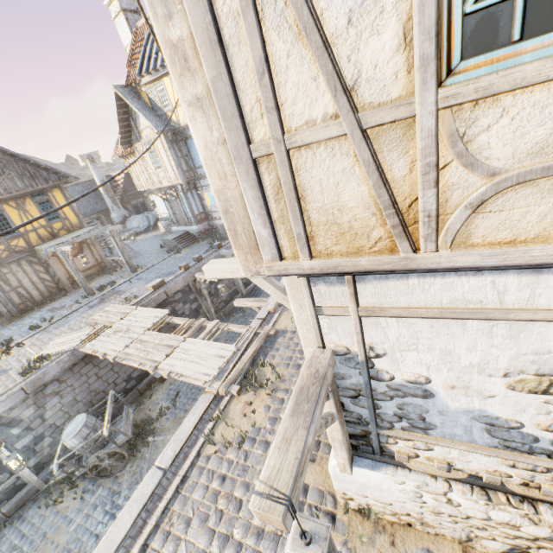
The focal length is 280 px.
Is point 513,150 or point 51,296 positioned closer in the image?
point 513,150

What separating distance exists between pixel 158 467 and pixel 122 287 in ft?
40.3

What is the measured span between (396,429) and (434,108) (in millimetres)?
3323

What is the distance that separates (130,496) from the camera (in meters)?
8.48

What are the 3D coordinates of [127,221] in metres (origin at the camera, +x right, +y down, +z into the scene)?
(-15.89, -5.85, 29.48)

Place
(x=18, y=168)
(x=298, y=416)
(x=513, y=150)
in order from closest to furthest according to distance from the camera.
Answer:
(x=513, y=150) < (x=298, y=416) < (x=18, y=168)

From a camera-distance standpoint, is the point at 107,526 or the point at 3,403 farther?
the point at 3,403

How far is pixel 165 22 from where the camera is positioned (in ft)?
5.94

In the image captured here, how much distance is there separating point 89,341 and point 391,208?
12005 millimetres

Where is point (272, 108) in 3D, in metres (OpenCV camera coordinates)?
(-0.03, -1.09, 1.80)

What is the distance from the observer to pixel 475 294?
2150mm

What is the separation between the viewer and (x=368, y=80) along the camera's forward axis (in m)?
1.57

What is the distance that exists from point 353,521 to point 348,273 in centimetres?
404

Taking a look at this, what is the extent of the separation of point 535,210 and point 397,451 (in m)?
3.21

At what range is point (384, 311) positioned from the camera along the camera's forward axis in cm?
250

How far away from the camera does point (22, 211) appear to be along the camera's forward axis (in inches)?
611

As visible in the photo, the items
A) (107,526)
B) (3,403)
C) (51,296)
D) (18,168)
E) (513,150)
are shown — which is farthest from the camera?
(51,296)

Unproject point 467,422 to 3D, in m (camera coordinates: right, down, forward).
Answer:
(1.95, 1.49, 2.84)

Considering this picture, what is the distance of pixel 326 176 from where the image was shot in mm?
1928

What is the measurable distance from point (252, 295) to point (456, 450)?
48.6ft

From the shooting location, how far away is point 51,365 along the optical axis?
988 cm

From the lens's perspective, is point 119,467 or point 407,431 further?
point 119,467

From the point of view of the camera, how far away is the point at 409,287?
2324 mm
